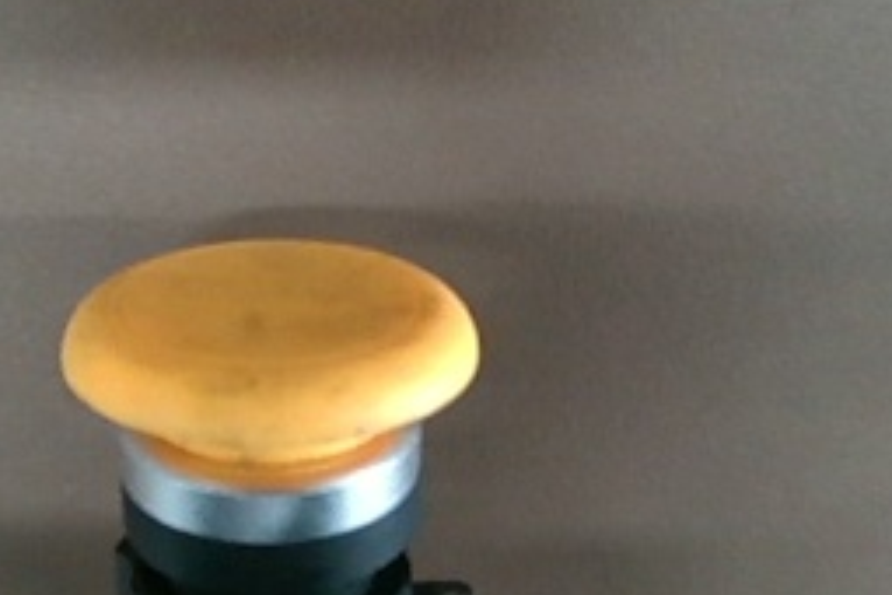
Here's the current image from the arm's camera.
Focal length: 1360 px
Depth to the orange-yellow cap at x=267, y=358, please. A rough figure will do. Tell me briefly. The estimated depth of the orange-yellow cap at x=267, y=358 from the camera is 0.12 m.
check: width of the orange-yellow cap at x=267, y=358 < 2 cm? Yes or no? No
